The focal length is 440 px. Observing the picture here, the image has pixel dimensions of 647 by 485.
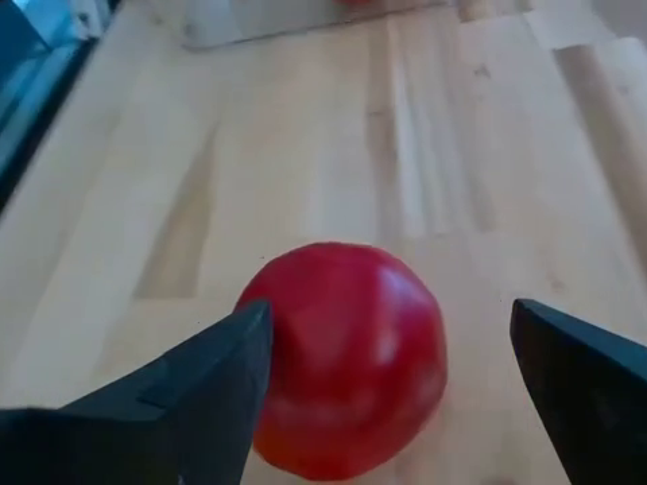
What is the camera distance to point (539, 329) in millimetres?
88

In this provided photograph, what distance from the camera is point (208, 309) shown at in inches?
7.55

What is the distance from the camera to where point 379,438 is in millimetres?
112

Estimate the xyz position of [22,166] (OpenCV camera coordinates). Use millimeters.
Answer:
(-187, -47, 285)

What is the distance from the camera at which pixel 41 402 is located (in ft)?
0.613

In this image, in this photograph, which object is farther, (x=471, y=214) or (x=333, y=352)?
(x=471, y=214)

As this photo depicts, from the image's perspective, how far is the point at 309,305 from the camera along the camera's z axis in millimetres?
112

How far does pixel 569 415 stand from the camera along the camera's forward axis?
7.9 centimetres

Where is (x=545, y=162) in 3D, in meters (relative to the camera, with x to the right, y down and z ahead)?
(0.100, -0.036, 0.189)

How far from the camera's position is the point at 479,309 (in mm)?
161

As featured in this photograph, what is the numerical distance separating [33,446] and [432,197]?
0.580 feet

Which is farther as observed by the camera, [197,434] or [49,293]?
[49,293]

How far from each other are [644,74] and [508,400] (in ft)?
0.584

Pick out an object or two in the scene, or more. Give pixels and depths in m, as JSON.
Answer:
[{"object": "red tomato", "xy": [344, 353], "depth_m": 0.107}]

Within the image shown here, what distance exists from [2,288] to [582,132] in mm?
292

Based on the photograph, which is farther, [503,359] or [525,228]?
[525,228]

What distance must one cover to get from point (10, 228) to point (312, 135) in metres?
0.176

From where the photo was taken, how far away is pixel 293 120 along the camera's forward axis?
24.6 cm
